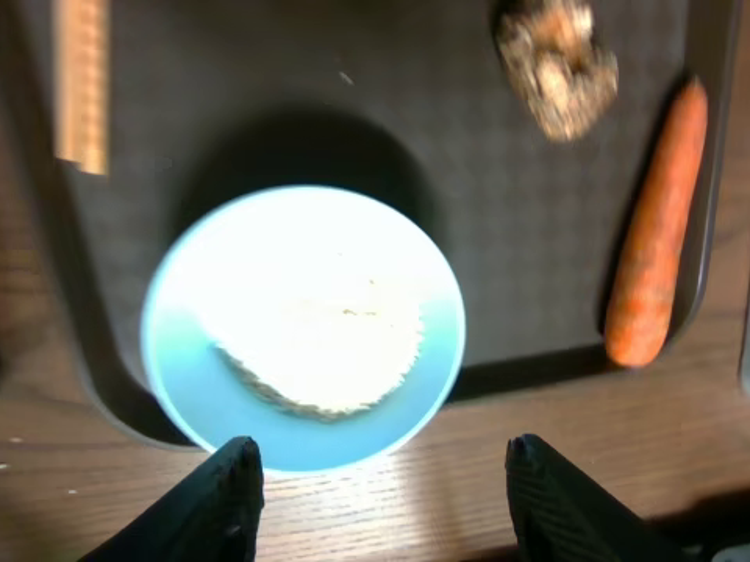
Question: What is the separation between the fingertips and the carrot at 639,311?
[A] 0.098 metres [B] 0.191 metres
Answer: B

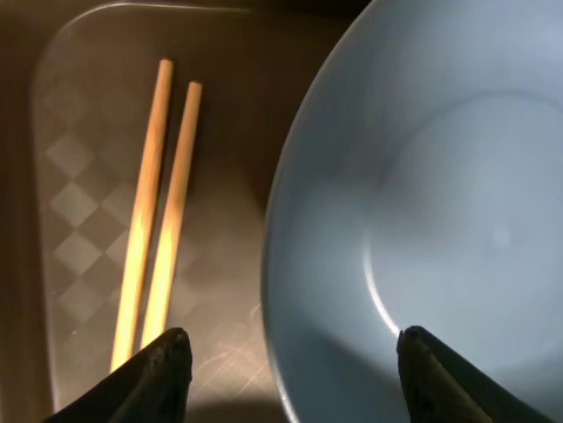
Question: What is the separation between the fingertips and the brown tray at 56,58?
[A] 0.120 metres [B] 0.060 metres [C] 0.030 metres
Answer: A

